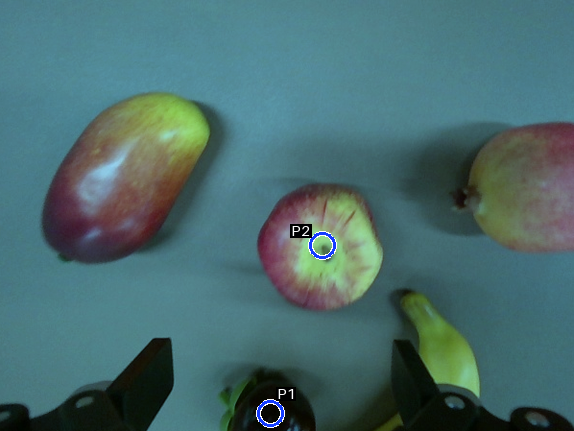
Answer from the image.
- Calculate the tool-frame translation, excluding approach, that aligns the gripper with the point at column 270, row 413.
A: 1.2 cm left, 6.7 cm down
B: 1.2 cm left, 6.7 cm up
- A
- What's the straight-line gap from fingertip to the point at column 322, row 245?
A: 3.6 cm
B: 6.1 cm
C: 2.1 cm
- B
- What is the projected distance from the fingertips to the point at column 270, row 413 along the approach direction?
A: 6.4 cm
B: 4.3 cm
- A
